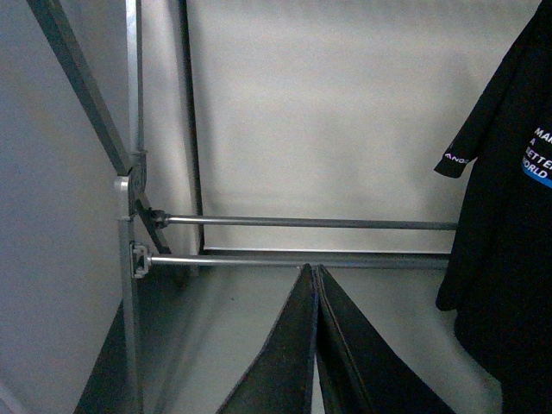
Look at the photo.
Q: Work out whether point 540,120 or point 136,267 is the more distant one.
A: point 136,267
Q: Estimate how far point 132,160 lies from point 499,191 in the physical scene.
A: 86.9 centimetres
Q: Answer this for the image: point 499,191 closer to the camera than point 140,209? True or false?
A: true
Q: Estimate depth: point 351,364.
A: 6.5 centimetres
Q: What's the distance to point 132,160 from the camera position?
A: 87.1 centimetres
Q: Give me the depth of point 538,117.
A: 67.3 centimetres
